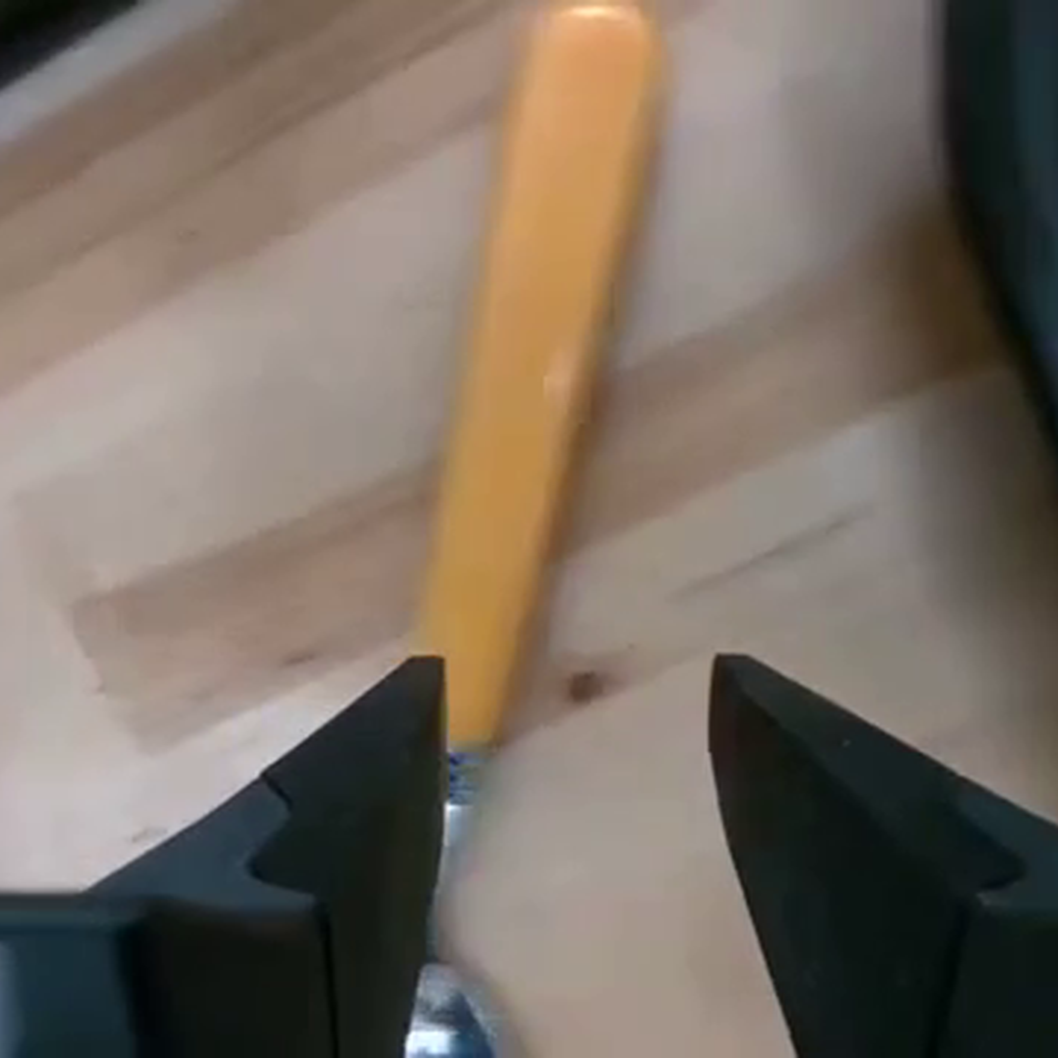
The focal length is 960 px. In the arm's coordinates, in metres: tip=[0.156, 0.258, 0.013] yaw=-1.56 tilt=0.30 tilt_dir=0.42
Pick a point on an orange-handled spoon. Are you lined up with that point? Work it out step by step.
Orange-handled spoon: at (533, 354)
Going straight down, the gripper lands at: (597, 660)
Offset right in the picture ≈ -0.009 m
Offset up in the picture ≈ 0.042 m
Picture right, in the arm's axes = (cos(yaw), sin(yaw)) = (cos(-1.56), sin(-1.56)) = (0.011, -1.000)
Picture up, in the arm's axes = (-sin(yaw), cos(yaw)) = (1.000, 0.011)
Move = offset right * picture right + offset up * picture up = -0.009 * (0.011, -1.000) + 0.042 * (1.000, 0.011) = (0.042, 0.009) m
Target = tip + move = (0.156, 0.258) + (0.042, 0.009) = (0.198, 0.267) m
Distance to move = sqrt(0.042^2 + 0.009^2) = 0.043 m
Lined up (within 0.02 m)? 0.043 >= 0.02, so no
